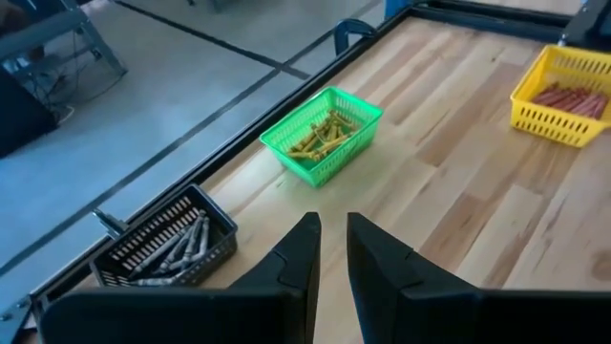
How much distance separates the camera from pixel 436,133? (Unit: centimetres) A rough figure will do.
Maybe 48 cm.
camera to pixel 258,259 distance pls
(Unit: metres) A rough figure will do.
Approximately 0.39 m.
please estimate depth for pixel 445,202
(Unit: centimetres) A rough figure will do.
Around 40 cm.
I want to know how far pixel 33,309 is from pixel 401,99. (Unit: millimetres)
About 605 mm, straight-line.
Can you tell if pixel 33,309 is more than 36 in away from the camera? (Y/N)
N
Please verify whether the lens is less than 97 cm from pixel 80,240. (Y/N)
N
